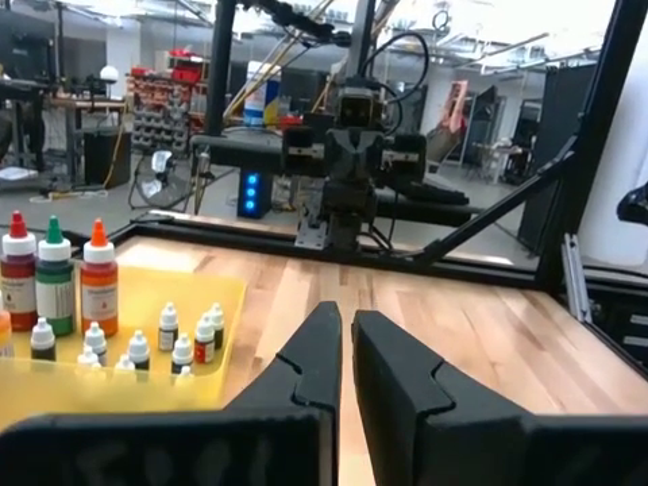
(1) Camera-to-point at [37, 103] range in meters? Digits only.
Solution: 3.30
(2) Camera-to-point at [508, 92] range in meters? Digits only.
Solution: 3.77
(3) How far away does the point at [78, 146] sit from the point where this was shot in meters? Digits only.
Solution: 3.41
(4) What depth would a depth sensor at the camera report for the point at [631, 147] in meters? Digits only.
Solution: 2.95
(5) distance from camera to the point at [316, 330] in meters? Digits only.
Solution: 0.09
